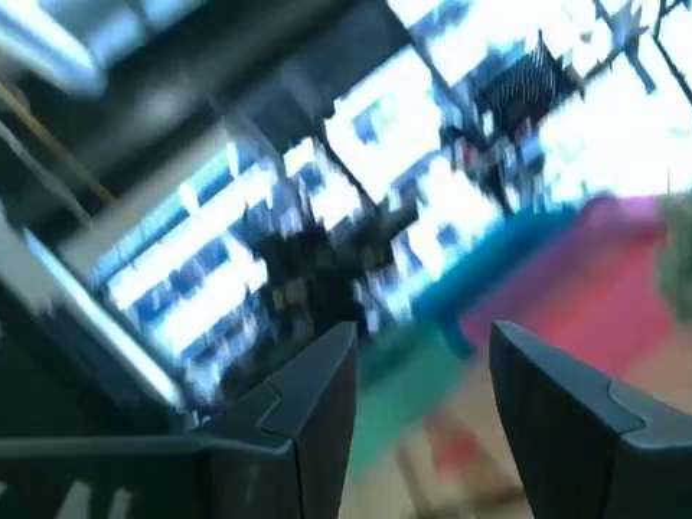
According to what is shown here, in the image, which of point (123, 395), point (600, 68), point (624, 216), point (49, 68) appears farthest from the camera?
point (600, 68)

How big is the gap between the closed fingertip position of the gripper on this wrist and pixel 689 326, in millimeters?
259

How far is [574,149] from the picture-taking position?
10.875 ft

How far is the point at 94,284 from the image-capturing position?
3.43 m

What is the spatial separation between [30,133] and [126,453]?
4.04 m

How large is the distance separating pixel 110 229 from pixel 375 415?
3.27 metres

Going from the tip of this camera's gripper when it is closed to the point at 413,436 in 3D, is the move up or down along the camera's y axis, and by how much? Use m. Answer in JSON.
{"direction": "down", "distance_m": 0.191}

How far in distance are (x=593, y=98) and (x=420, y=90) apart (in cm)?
127.5

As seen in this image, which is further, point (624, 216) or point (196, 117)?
point (196, 117)

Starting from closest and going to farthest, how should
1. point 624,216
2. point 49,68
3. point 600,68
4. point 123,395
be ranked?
1. point 624,216
2. point 123,395
3. point 49,68
4. point 600,68

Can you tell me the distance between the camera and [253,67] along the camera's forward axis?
11.216ft

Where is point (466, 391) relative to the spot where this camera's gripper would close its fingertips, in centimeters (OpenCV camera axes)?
(12.4, 13.9, 44.0)

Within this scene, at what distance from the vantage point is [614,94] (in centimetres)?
327.6

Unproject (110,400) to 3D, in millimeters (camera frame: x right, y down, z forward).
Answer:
(-354, 212, 733)

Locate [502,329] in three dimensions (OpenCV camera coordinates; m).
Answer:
(0.033, 0.015, 0.097)

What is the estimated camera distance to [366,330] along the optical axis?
0.78 metres

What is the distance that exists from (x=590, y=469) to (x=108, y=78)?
3.91 m

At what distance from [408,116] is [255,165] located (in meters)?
1.17

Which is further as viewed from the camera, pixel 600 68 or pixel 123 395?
pixel 600 68

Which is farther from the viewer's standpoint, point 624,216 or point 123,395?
point 123,395

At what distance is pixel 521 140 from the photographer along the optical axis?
3320 millimetres

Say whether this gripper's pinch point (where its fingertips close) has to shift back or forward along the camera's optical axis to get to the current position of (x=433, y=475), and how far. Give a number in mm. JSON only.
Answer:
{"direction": "forward", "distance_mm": 352}

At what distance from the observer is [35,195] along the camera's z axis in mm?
3363

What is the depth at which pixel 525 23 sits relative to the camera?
130.20 inches

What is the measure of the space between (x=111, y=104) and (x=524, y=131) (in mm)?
2926

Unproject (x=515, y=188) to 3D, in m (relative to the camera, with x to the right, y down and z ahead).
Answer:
(1.251, -0.526, 3.352)

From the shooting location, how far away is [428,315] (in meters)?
0.77
